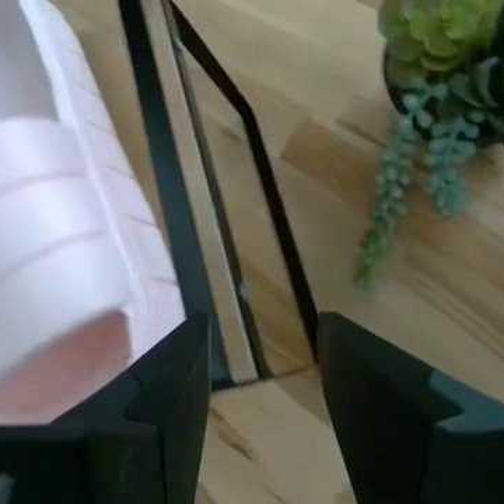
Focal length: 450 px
planar fingertip move to the pink strap located at [10, 252] - Left 3 inches / up 0 inches.
the pink strap located at [10, 252] camera distance - 6 inches.
